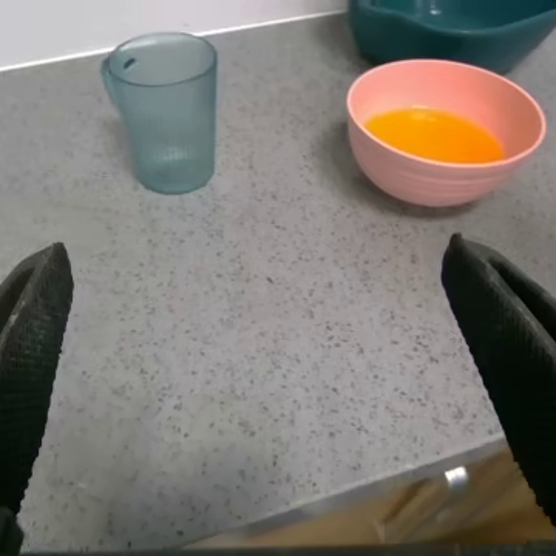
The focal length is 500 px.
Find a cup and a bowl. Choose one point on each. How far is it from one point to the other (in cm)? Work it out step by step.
Cup: pixel (161, 113), depth ≈ 36.8 cm
Bowl: pixel (433, 167), depth ≈ 34.5 cm
Offset in the image plane ≈ 19.7 cm
Depth offset = 36.8 − 34.5 = 2.3 cm
Straight-line distance = √(offset in the image plane² + depth offset²) = √(19.7² + 2.3²) = 19.8 cm
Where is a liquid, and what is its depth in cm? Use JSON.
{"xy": [439, 132], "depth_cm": 44.0}
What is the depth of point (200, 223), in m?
0.42
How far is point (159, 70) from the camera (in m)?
0.42
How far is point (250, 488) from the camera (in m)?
0.28
